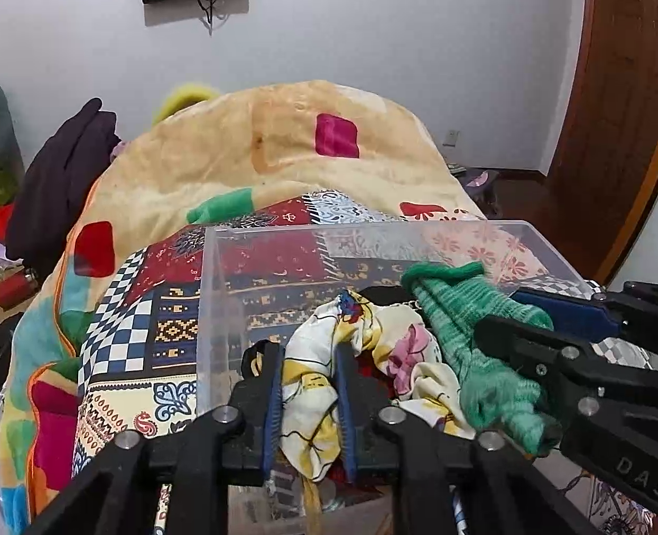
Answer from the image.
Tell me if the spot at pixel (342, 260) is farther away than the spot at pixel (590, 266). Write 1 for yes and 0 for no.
0

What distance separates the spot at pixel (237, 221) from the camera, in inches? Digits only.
14

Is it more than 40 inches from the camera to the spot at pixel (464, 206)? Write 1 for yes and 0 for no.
0

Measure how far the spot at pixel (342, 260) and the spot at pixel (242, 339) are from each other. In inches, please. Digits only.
3

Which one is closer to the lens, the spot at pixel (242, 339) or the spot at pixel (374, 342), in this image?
spot at pixel (374, 342)

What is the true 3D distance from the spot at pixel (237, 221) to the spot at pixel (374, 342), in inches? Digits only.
11

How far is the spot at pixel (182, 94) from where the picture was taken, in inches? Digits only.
43

